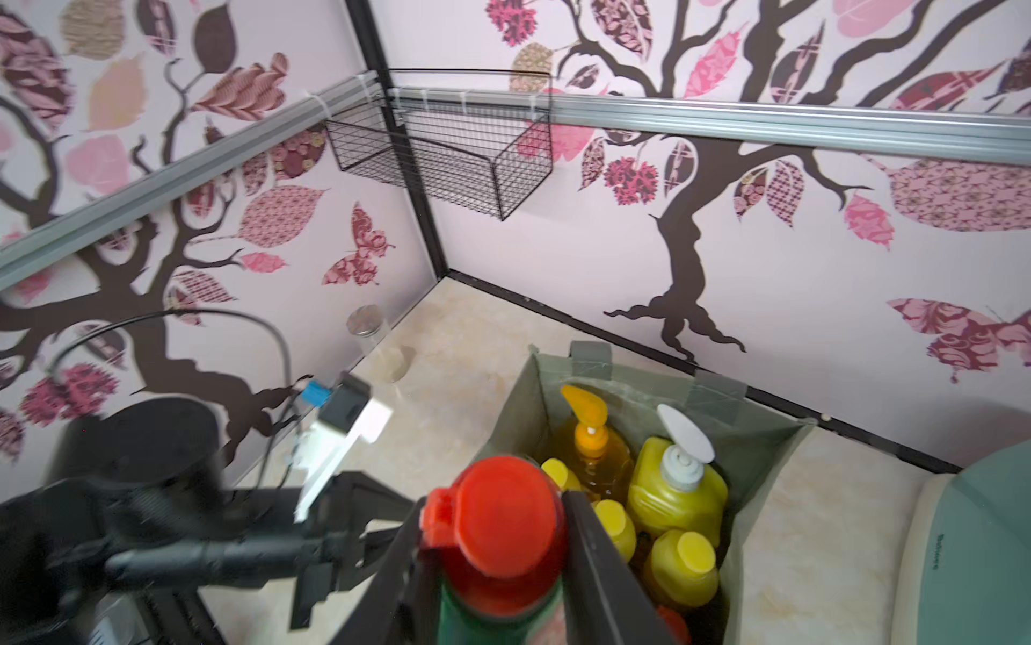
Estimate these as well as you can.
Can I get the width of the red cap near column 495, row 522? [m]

0.028 m.

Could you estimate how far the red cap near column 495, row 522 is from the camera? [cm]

7.3 cm.

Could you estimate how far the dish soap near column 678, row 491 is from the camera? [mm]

345 mm.

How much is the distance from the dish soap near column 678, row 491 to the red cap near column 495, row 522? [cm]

34.3 cm.

